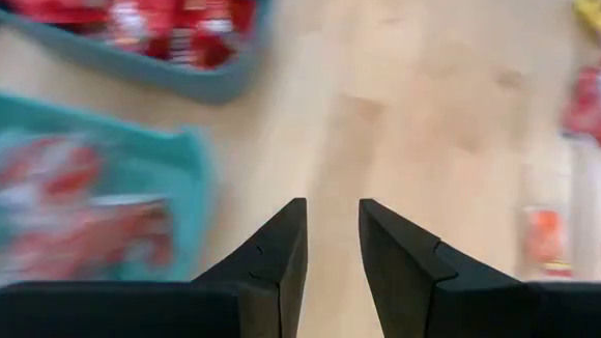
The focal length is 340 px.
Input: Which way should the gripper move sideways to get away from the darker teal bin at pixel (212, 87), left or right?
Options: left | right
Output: right
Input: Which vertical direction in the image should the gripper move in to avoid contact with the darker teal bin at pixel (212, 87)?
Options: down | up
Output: down
